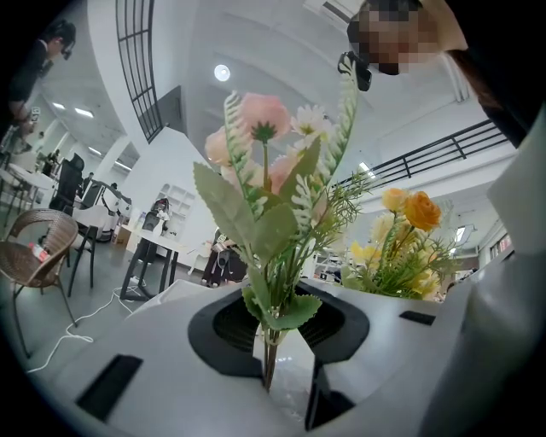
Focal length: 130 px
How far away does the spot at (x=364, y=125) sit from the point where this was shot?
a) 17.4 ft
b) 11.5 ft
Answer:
b
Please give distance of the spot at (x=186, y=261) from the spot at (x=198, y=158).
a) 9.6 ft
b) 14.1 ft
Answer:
a
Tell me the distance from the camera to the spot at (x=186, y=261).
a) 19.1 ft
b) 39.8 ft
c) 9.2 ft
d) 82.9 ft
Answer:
c
